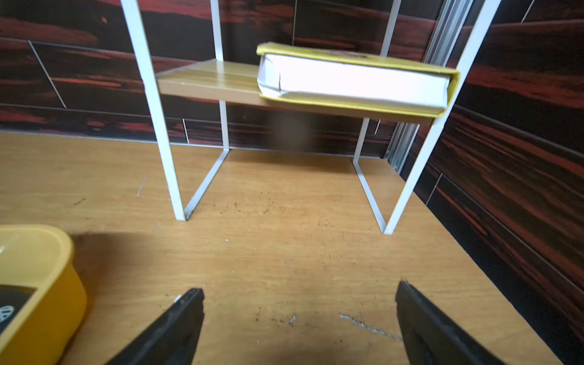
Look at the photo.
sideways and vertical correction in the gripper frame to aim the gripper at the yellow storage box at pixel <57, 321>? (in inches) left 6.5 in; down 2.2 in
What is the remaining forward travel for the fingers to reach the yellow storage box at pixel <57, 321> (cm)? 2.2 cm
